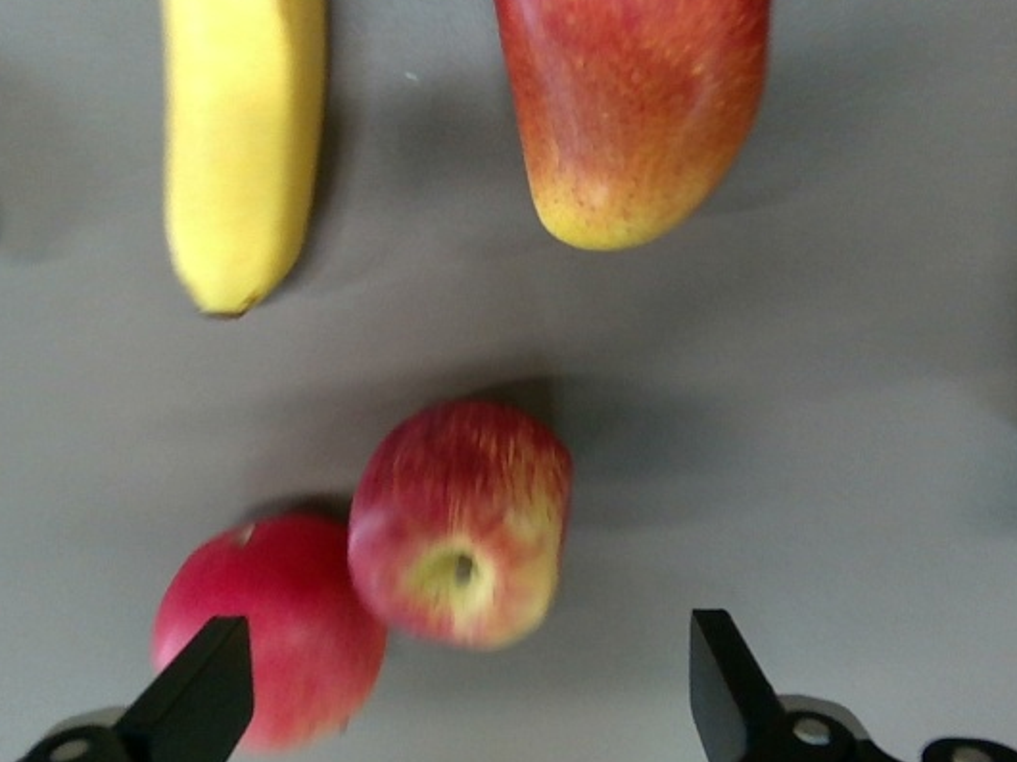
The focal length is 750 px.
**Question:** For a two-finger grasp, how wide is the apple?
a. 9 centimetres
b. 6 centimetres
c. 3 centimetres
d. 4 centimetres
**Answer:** b

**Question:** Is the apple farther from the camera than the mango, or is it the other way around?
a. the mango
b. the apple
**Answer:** b

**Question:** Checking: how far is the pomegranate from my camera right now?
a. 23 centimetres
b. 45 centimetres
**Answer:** a

